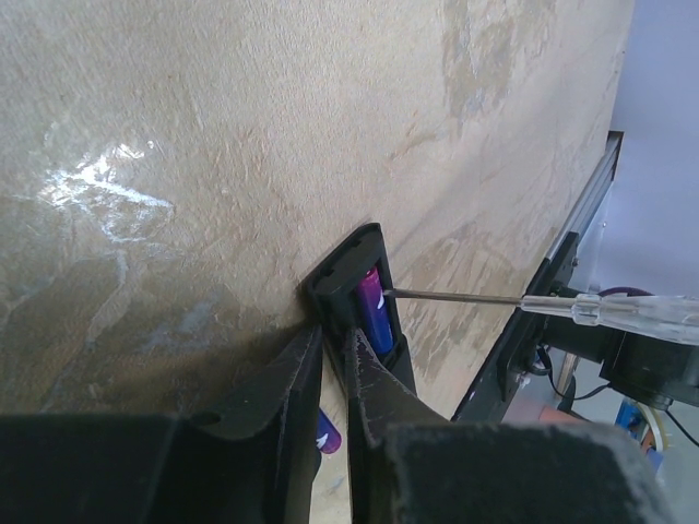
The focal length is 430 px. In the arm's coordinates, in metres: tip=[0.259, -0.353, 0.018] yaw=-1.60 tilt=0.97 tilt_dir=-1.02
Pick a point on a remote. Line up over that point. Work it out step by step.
Remote: at (347, 261)
Where the gripper would land: (333, 335)
Gap right in the picture ≈ 0.010 m
Gap up in the picture ≈ 0.024 m
Picture right, in the arm's axes = (cos(yaw), sin(yaw)) = (cos(-1.60), sin(-1.60)) = (-0.029, -1.000)
Picture up, in the arm's axes = (-sin(yaw), cos(yaw)) = (1.000, -0.029)
Move = gap right × picture right + gap up × picture up = 0.010 × (-0.029, -1.000) + 0.024 × (1.000, -0.029) = (0.024, -0.011) m
New position = tip + move = (0.259, -0.353) + (0.024, -0.011) = (0.283, -0.364) m
Distance to move = √(0.024² + (-0.011)²) = 0.026 m
Lined up to begin with (within 0.02 m)? 0.026 ≥ 0.02, so no
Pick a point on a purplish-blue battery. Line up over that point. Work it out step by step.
Purplish-blue battery: at (376, 311)
Where the gripper would land: (333, 335)
Gap right in the picture ≈ 0.021 m
Gap up in the picture ≈ 0.003 m
Picture right, in the arm's axes = (cos(yaw), sin(yaw)) = (cos(-1.60), sin(-1.60)) = (-0.029, -1.000)
Picture up, in the arm's axes = (-sin(yaw), cos(yaw)) = (1.000, -0.029)
Move = gap right × picture right + gap up × picture up = 0.021 × (-0.029, -1.000) + 0.003 × (1.000, -0.029) = (0.002, -0.021) m
New position = tip + move = (0.259, -0.353) + (0.002, -0.021) = (0.261, -0.374) m
Distance to move = √(0.002² + (-0.021)²) = 0.021 m
Lined up to begin with (within 0.02 m)? 0.021 ≥ 0.02, so no
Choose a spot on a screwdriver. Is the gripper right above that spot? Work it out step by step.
Screwdriver: at (612, 311)
Where the gripper would land: (333, 335)
Gap right in the picture ≈ 0.028 m
Gap up in the picture ≈ 0.024 m
Picture right, in the arm's axes = (cos(yaw), sin(yaw)) = (cos(-1.60), sin(-1.60)) = (-0.029, -1.000)
Picture up, in the arm's axes = (-sin(yaw), cos(yaw)) = (1.000, -0.029)
Move = gap right × picture right + gap up × picture up = 0.028 × (-0.029, -1.000) + 0.024 × (1.000, -0.029) = (0.023, -0.029) m
New position = tip + move = (0.259, -0.353) + (0.023, -0.029) = (0.282, -0.382) m
Distance to move = √(0.023² + (-0.029)²) = 0.037 m
Lined up (within 0.02 m)? 0.037 ≥ 0.02, so no
